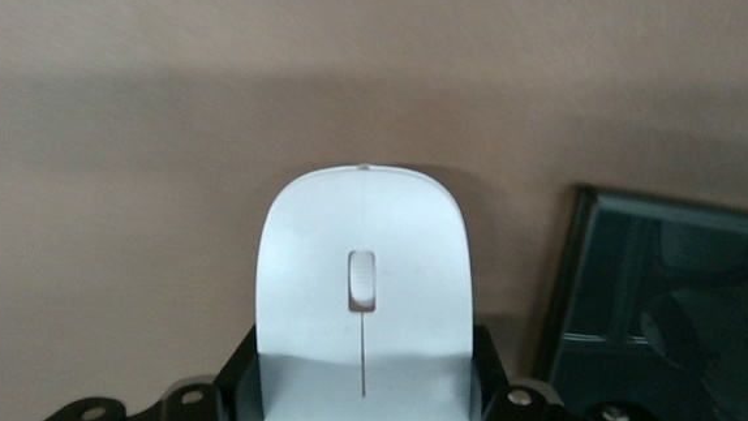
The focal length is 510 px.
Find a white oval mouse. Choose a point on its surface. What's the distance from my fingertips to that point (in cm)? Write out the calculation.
Where the fingertips would meet: at (369, 368), depth: about 16.4 cm
White oval mouse: at (364, 292), depth: about 12.7 cm
Ahead = object depth - fingertip depth = 12.7 - 16.4 = -3.7 cm
Right of the fingertips: about 0.1 cm
Down from the fingertips: about -3.3 cm
Distance = sqrt(ahead^2 + right^2 + down^2) = sqrt((-3.7)^2 + 0.1^2 + (-3.3)^2) = 5.0 cm
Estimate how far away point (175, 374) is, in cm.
16.9
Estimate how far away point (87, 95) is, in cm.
15.0
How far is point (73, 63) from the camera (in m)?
0.15
